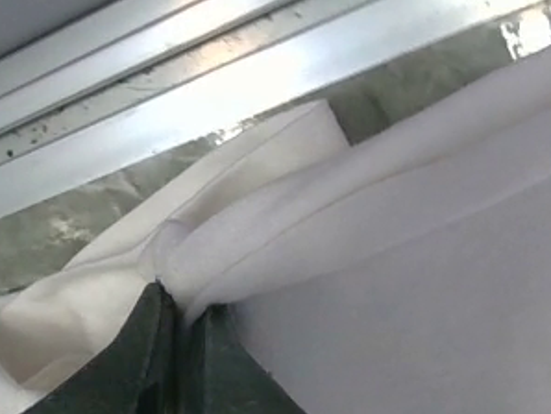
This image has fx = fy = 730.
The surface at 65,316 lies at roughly 165 millimeters from the camera.
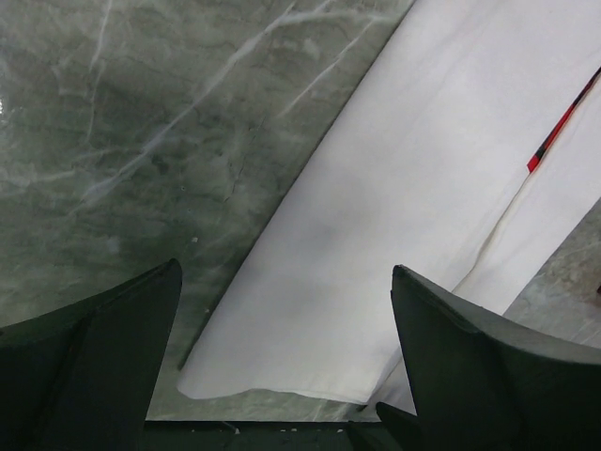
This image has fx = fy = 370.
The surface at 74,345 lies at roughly 80 millimeters from the camera.
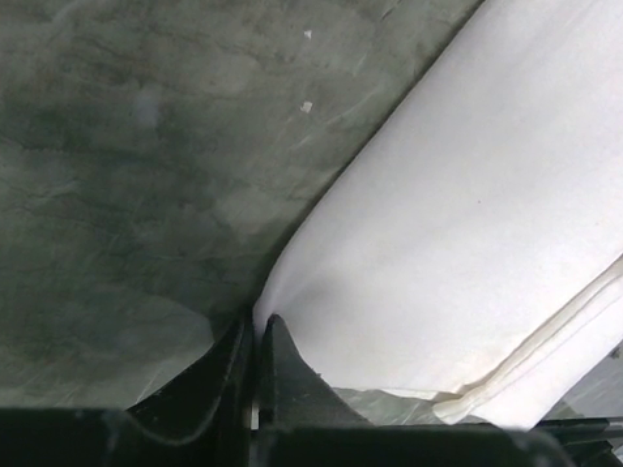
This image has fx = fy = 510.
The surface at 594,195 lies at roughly 181 millimeters from the camera.
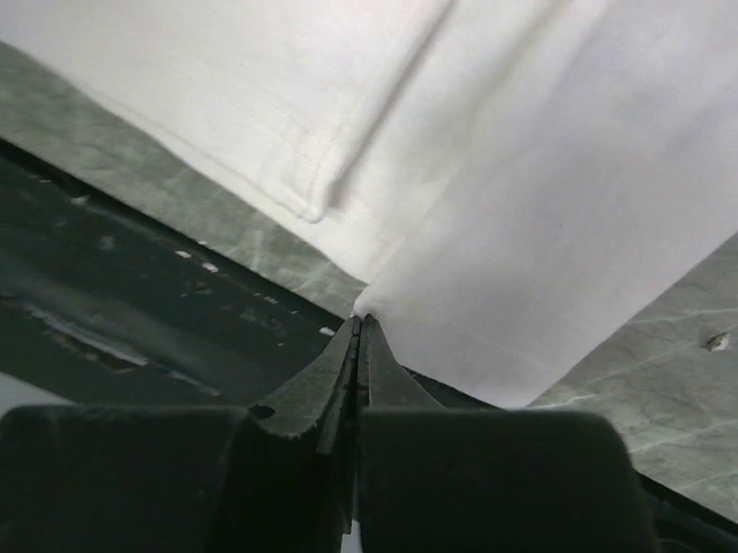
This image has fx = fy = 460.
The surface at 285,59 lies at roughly 129 millimeters from the camera.
